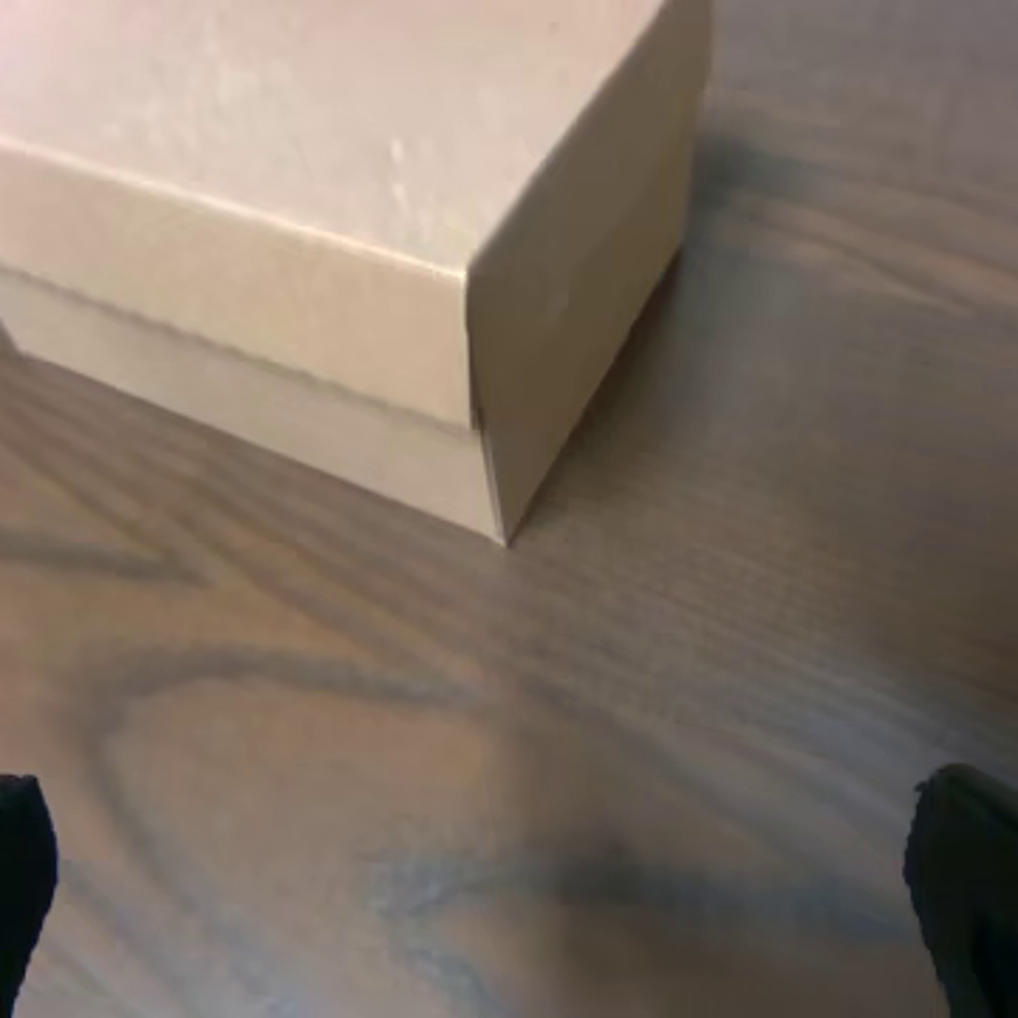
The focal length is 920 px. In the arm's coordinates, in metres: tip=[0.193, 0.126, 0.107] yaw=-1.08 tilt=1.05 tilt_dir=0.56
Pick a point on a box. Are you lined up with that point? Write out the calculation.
Box: at (303, 210)
Spot straight below the gripper: (542, 999)
Offset right in the image ≈ -0.035 m
Offset up in the image ≈ 0.124 m
Image right, in the arm's axes = (cos(yaw), sin(yaw)) = (cos(-1.08), sin(-1.08)) = (0.471, -0.882)
Image up, in the arm's axes = (-sin(yaw), cos(yaw)) = (0.882, 0.471)
Move = offset right × image right + offset up × image up = -0.035 × (0.471, -0.882) + 0.124 × (0.882, 0.471) = (0.093, 0.089) m
Target = tip + move = (0.193, 0.126) + (0.093, 0.089) = (0.286, 0.215) m
Distance to move = √(0.093² + 0.089²) = 0.129 m
Lined up (within 0.02 m)? 0.129 ≥ 0.02, so no
